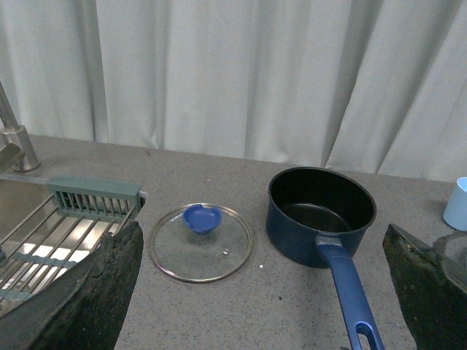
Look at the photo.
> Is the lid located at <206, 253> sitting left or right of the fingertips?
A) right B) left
B) left
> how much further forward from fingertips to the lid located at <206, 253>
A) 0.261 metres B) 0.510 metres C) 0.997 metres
A) 0.261 metres
